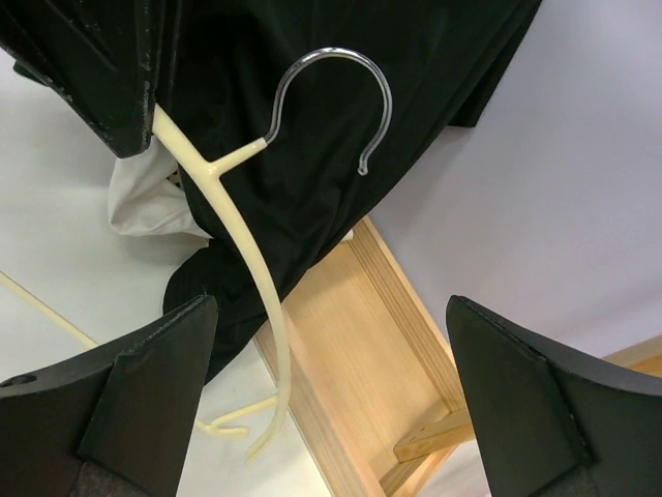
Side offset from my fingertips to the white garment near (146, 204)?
Left 17.9 cm.
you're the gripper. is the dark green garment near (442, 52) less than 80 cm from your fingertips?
Yes.
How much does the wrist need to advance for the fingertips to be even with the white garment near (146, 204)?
20.4 cm.
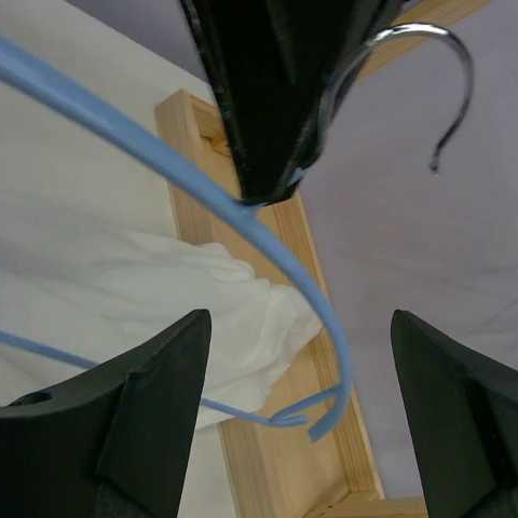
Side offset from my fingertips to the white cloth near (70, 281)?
Left 19.4 cm.
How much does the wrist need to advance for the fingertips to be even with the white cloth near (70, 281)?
13.5 cm.
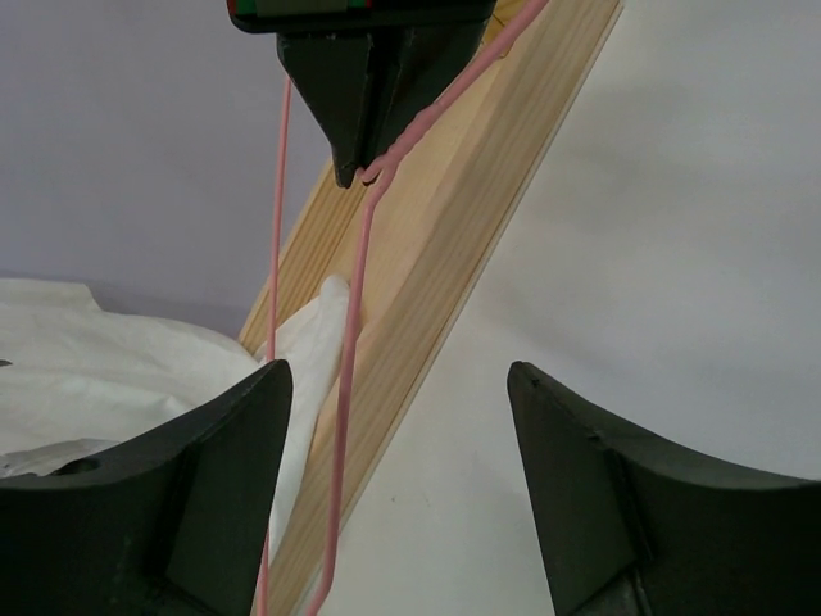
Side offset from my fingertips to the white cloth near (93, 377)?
Left 26.7 cm.
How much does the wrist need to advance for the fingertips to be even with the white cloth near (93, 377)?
14.4 cm.
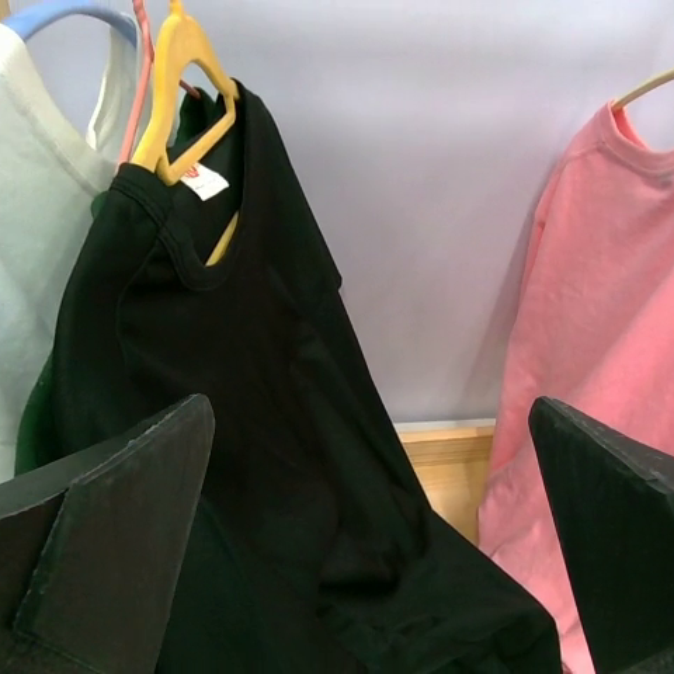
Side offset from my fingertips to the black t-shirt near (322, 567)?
Left 3.3 cm.
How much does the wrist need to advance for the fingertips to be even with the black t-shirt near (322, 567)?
2.3 cm.
